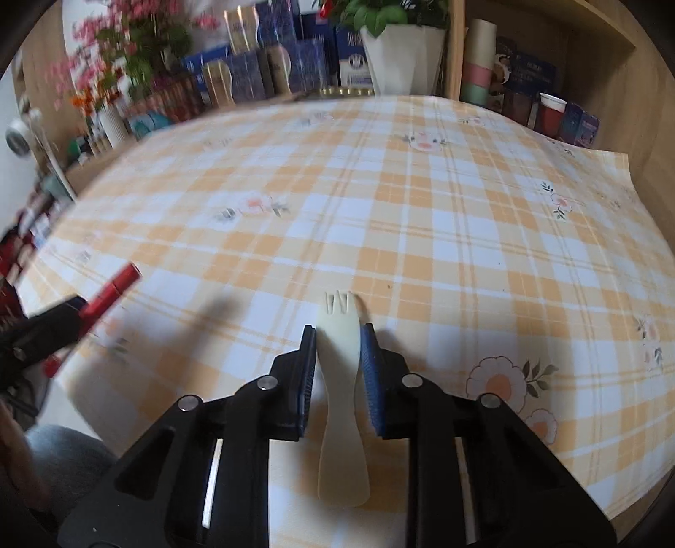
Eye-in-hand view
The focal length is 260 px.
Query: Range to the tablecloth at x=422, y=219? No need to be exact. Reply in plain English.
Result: It's about 19 centimetres away.
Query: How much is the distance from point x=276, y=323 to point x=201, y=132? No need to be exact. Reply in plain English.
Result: roughly 46 centimetres
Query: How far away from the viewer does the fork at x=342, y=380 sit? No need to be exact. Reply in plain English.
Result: Maybe 12 centimetres.
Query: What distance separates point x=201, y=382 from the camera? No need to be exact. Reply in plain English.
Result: 12 centimetres.
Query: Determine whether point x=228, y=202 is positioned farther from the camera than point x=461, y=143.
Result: no
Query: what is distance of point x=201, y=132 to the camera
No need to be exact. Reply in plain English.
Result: Roughly 40 centimetres.
